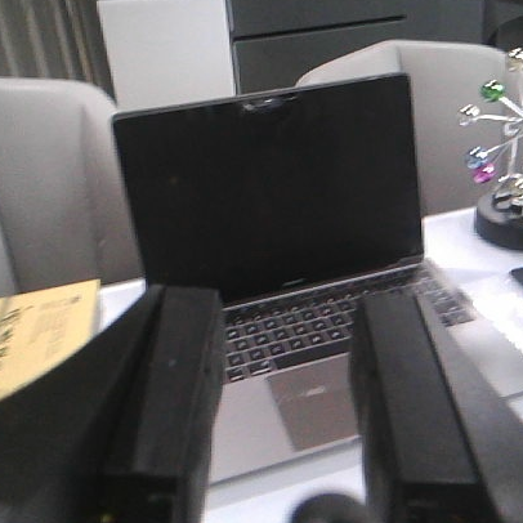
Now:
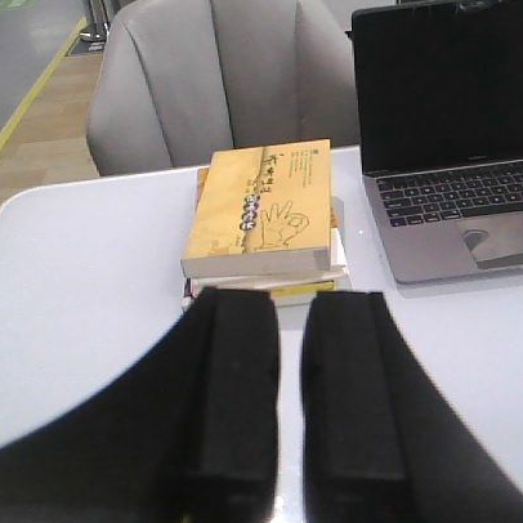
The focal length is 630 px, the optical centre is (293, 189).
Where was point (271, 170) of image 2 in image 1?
[8, 334]
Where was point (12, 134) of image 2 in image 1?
out of view
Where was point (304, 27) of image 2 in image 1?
[92, 135]
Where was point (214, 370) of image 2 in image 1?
on the gripper
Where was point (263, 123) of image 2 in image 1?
[51, 251]
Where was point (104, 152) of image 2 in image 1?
out of view
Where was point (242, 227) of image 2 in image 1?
out of view
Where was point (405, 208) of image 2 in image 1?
hidden
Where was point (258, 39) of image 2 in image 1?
[36, 151]
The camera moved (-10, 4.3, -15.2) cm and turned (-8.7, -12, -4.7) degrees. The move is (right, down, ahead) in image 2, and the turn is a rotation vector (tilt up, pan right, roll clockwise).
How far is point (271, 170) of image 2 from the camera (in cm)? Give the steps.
In image 1: (8, 334)
Lens distortion: small
With the camera's turn undone = (8, 334) rotated by (8.7, 12, 4.7) degrees = (153, 213)
Shift in x = 153 - 271 = -118 px
Pixels from centre = 153 - 293 = -140 px
Depth = (focal length · move right - pixels from centre · move ahead) / shift = (630 · (-10) - (-140) · (-15.2)) / (-118) = (-6300 - 2128) / (-118) = -8428 / (-118) = 71.4 cm
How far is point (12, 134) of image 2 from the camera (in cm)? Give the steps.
In image 1: out of view, so can't triangulate
Depth by eye ≈ 283.6 cm
